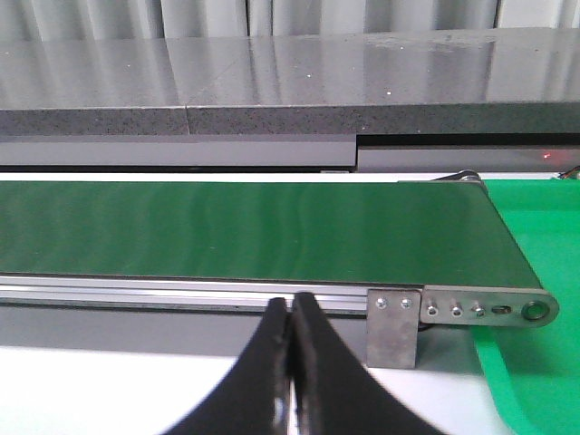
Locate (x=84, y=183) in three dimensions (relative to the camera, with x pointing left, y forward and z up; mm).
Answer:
(200, 445, 23)

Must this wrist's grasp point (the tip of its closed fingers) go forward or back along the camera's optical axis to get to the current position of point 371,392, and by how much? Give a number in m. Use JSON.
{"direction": "back", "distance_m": 0.046}

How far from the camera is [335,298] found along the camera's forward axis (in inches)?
11.70

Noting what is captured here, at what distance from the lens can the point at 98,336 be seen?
358 millimetres

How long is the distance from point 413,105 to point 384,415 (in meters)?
0.525

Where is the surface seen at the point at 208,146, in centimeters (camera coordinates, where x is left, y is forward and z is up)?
(10.7, 61.3, 8.3)

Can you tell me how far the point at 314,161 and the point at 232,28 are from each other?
68.1cm

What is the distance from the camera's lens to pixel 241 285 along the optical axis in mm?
301

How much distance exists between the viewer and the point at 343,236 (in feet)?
1.121

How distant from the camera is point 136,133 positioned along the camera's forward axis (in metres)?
0.602

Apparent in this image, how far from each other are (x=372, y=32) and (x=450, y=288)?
989 millimetres

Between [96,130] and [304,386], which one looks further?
[96,130]

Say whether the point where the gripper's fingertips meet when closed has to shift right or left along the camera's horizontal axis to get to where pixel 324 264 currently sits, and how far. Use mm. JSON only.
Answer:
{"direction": "right", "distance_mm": 23}

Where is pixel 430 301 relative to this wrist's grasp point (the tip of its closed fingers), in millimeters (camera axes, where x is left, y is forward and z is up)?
(-88, 168, -28)

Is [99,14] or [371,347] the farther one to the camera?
[99,14]

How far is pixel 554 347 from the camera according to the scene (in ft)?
1.060

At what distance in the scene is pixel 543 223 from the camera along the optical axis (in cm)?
47.0

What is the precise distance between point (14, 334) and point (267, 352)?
36.2 centimetres

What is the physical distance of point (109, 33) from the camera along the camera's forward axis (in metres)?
1.196

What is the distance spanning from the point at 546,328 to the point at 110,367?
0.327 metres

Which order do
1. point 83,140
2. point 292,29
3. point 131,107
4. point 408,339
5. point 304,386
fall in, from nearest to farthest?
point 304,386, point 408,339, point 131,107, point 83,140, point 292,29

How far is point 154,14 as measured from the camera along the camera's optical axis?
116.2cm

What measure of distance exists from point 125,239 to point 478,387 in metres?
0.276

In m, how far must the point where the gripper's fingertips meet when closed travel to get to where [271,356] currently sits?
0.035

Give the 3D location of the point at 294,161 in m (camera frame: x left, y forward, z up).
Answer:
(-0.010, 0.614, 0.062)

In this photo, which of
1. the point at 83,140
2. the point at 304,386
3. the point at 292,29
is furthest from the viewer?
the point at 292,29

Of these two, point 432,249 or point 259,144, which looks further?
point 259,144
